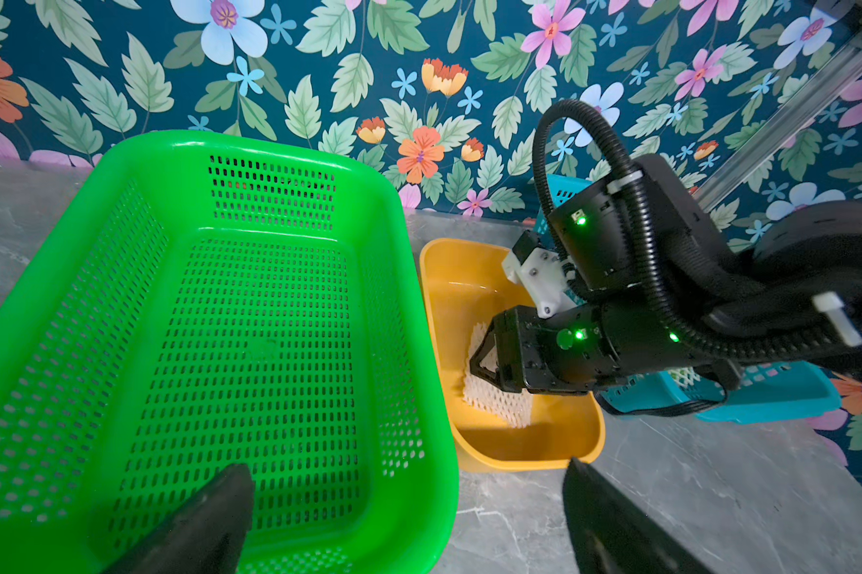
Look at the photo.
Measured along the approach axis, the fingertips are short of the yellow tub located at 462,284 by 13.5 inches.
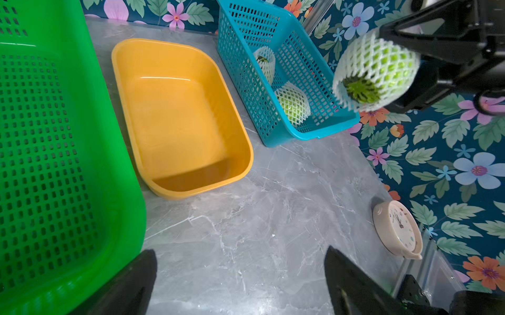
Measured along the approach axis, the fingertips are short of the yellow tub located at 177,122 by 9.6 inches.
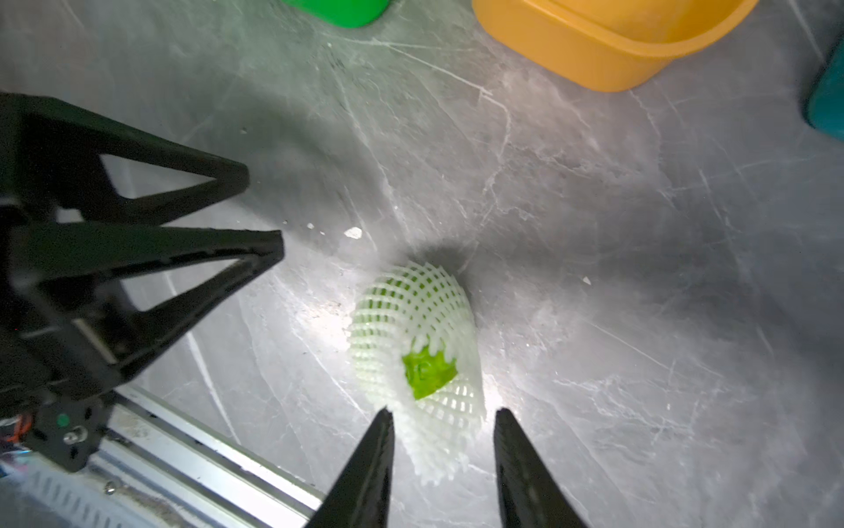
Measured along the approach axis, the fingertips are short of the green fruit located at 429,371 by 2.3 inches.
